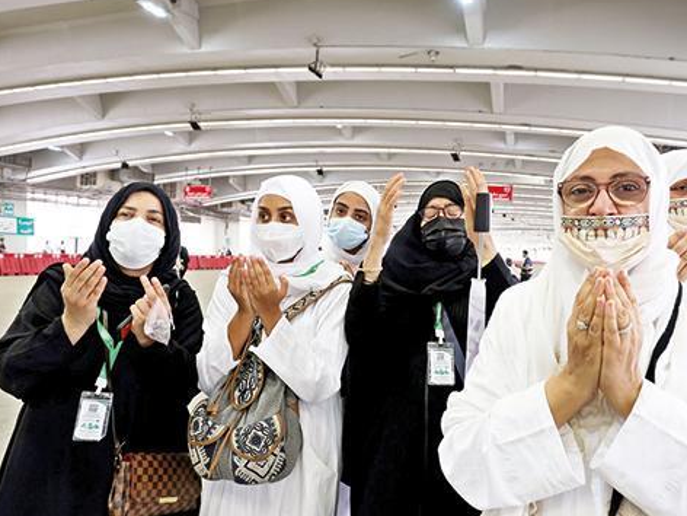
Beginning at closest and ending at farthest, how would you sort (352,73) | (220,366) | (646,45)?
1. (220,366)
2. (646,45)
3. (352,73)

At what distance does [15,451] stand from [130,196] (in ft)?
2.88

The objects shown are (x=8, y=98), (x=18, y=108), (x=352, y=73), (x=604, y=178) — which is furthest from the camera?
(x=18, y=108)

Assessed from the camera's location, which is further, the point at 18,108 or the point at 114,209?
the point at 18,108

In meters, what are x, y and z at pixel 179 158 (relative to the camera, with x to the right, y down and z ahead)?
(-5.39, -3.33, 17.89)

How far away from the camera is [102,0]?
8.81 m

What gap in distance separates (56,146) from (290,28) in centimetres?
1218

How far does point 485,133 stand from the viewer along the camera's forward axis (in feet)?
47.6

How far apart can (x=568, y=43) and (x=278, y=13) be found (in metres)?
4.46

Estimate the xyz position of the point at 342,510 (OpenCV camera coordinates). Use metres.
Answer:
(0.00, 0.98, 1.99)

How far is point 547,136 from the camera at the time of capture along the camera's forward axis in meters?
14.2

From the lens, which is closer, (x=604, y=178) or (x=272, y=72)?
(x=604, y=178)

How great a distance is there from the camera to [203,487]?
1.83 metres

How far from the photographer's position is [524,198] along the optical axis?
24.1 meters

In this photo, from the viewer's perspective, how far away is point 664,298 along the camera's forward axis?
3.33 feet

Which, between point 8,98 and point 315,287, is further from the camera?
point 8,98

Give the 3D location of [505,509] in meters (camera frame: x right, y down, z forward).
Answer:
(0.33, 0.51, 1.02)

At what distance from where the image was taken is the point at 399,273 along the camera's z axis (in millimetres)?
1742

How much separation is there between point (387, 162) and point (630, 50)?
11.9m

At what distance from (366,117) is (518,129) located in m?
3.64

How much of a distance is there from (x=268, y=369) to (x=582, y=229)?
45.3 inches

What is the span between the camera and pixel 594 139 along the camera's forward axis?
112 cm

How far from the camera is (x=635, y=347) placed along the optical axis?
0.90m
